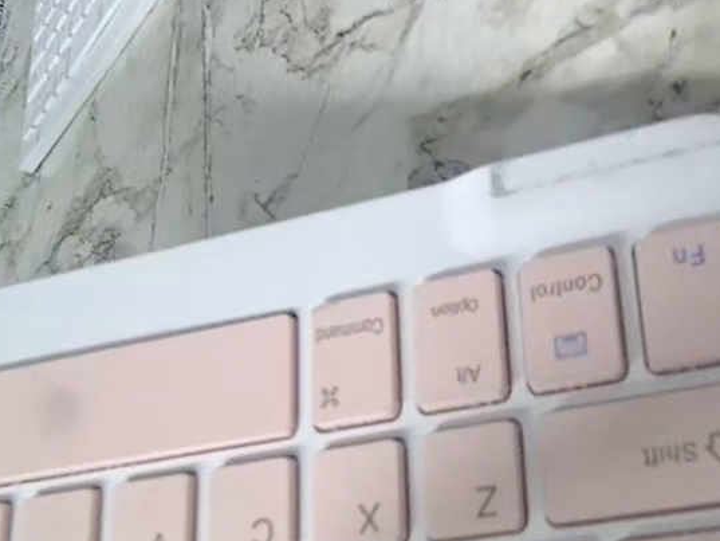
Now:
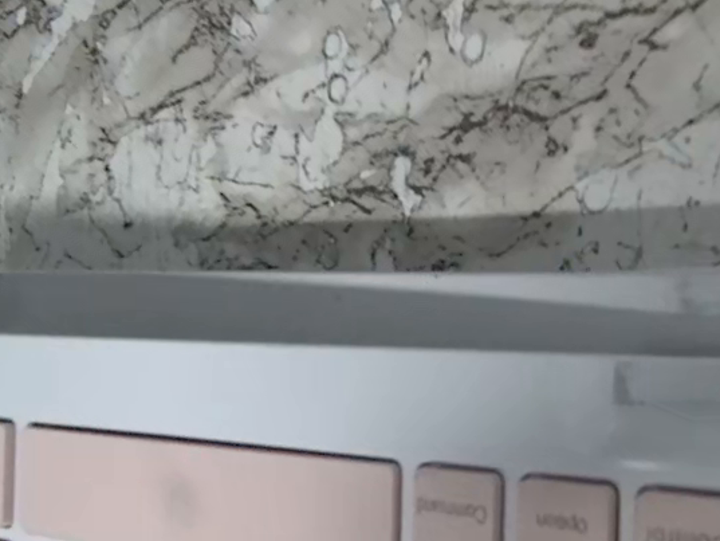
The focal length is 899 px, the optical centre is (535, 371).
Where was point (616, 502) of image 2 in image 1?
moved
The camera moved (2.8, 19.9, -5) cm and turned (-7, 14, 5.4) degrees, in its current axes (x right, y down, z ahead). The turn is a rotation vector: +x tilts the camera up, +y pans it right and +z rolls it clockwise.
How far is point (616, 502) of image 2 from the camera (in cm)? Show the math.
Match in image 1: it moved, so can't triangulate
Estimated depth: about 12.1 cm
